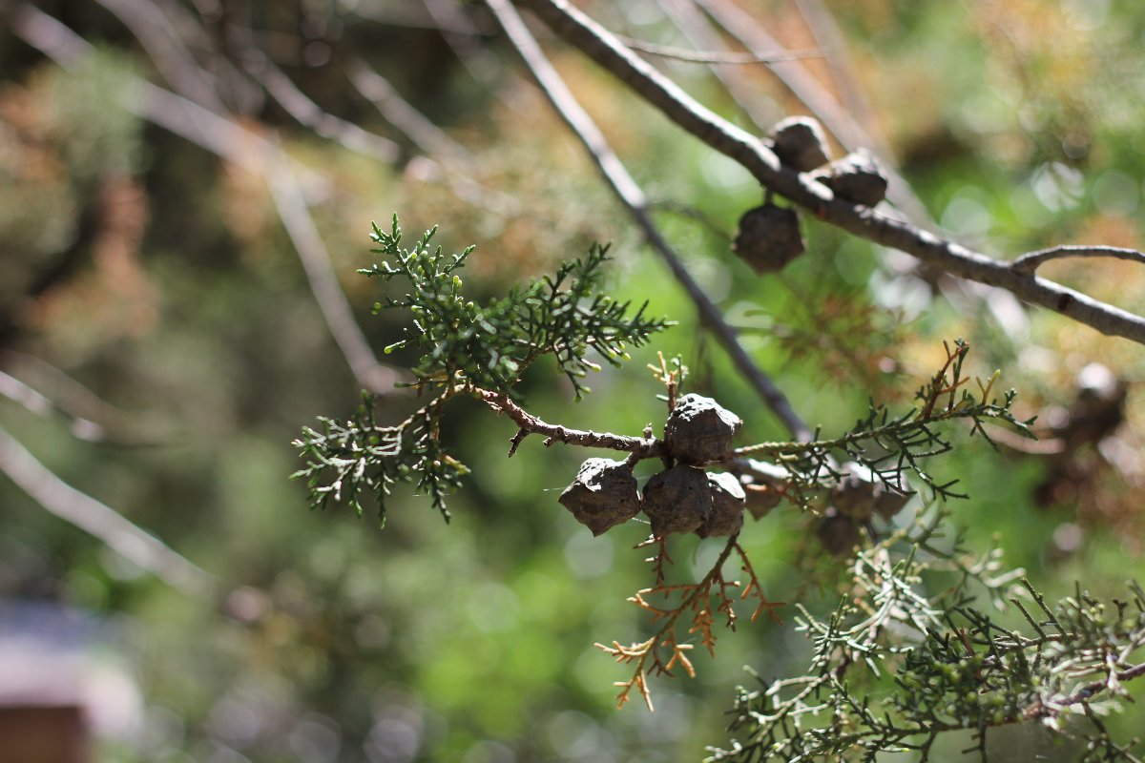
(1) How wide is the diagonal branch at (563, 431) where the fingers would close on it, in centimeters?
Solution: 0.4 cm
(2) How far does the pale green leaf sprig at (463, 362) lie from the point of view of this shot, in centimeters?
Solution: 36.3 cm
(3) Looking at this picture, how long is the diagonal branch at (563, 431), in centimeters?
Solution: 5.3 cm
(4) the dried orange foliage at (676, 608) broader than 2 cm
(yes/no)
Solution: yes
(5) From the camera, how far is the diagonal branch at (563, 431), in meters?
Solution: 0.379 m
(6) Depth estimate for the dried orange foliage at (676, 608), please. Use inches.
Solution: 15.4 in
